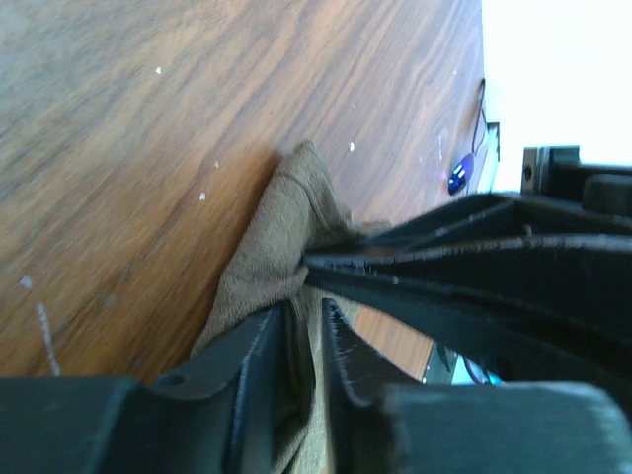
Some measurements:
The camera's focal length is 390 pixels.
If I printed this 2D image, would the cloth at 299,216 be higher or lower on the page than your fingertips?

Higher.

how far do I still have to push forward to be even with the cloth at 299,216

0.022 meters.

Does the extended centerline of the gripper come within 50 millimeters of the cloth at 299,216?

Yes.

